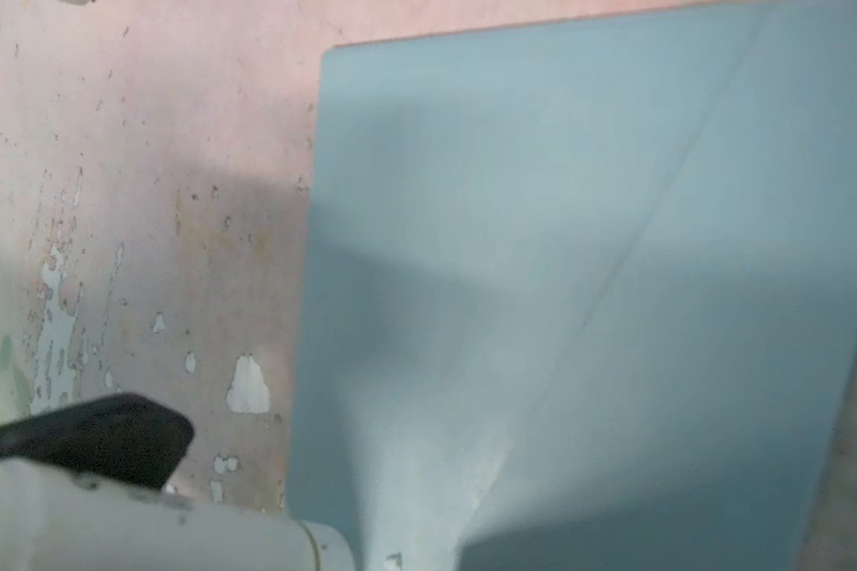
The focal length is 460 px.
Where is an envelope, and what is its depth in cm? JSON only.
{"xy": [670, 196], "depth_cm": 7.4}
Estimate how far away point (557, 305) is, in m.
0.09
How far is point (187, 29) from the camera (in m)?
0.14
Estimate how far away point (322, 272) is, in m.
0.12
